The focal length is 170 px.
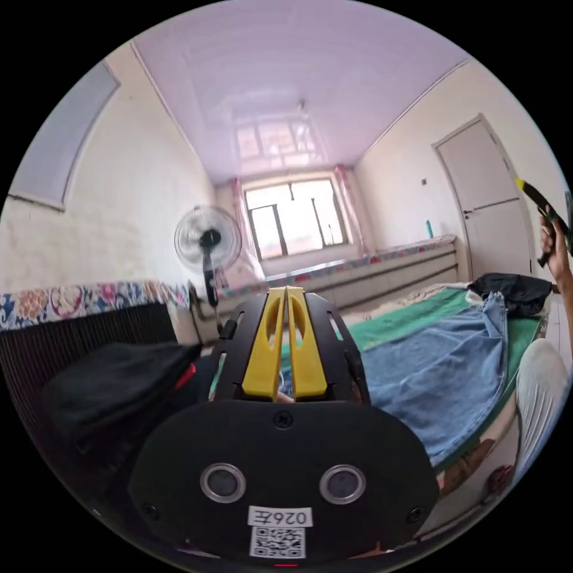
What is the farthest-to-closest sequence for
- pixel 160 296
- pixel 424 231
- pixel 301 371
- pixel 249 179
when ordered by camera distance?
pixel 249 179, pixel 424 231, pixel 160 296, pixel 301 371

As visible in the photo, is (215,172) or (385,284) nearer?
(385,284)

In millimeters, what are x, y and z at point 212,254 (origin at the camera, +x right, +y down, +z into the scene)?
(-522, -259, 1092)

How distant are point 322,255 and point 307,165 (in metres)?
2.16

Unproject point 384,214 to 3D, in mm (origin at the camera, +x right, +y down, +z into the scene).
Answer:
(2087, -1667, 3077)

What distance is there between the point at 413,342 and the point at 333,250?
3.34 metres

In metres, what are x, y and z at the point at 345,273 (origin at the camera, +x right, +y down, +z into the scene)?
(0.567, -0.176, 1.577)

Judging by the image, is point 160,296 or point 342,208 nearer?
point 160,296

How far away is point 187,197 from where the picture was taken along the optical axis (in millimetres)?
1630

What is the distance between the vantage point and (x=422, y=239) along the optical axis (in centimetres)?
233.8

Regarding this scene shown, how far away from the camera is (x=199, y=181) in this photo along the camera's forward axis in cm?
201.6

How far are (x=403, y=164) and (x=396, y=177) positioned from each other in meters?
0.32

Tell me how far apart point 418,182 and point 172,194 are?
11.865ft

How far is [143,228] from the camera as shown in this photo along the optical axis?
35.61 inches

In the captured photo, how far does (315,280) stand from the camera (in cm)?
154.6

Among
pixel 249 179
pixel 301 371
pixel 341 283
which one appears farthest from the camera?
pixel 249 179

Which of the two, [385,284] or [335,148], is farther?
[335,148]

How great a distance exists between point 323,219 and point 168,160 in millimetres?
3303

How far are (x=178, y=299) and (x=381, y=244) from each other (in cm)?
393.2

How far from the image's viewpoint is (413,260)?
1681mm

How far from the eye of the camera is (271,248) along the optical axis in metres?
3.59

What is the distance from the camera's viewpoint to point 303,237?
3.66 m

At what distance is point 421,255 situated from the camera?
5.563 feet
